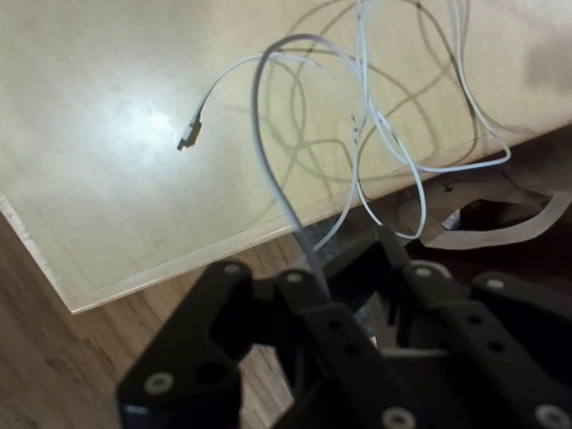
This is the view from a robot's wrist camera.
What is the depth value of pixel (x=419, y=364)? 3.6 in
I need to know which is nearer the camera, pixel (x=469, y=135) or pixel (x=22, y=339). pixel (x=469, y=135)
How far is pixel (x=403, y=90) from me, looking through this camera? 15.3 in
